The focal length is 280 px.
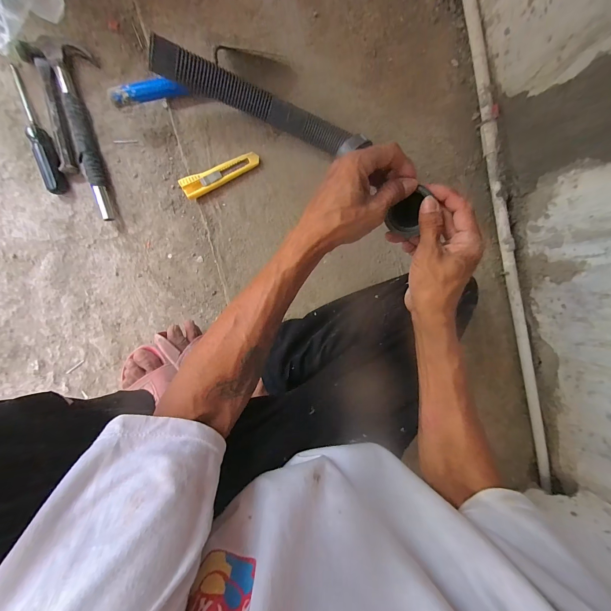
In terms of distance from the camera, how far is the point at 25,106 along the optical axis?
478mm

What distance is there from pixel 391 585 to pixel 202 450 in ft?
0.55

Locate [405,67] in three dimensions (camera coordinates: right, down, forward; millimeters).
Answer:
(192, -459, 548)

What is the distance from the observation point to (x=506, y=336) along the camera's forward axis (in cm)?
62.6

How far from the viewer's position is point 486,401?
624mm

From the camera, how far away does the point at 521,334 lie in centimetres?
61.5

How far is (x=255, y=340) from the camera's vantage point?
26.5 cm

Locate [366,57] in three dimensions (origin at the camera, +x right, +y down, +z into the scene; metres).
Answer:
(0.113, -0.460, 0.528)

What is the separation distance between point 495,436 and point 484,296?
1.009ft

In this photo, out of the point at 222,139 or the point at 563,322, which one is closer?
the point at 222,139

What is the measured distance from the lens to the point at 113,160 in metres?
0.50

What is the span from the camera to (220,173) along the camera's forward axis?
481 millimetres

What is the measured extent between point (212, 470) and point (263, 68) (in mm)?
606

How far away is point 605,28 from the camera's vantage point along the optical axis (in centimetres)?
38.3

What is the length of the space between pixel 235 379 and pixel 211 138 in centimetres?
44.2

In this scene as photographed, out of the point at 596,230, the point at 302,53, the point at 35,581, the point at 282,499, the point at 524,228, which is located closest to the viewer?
the point at 35,581

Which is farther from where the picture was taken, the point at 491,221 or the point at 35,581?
the point at 491,221

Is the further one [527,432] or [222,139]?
[527,432]

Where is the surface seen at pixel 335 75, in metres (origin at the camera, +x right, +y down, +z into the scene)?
(0.054, -0.420, 0.519)

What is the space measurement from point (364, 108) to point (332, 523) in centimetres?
62.8

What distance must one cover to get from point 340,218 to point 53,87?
1.860ft

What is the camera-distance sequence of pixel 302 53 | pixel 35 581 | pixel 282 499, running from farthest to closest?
1. pixel 302 53
2. pixel 282 499
3. pixel 35 581

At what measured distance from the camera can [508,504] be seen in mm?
270
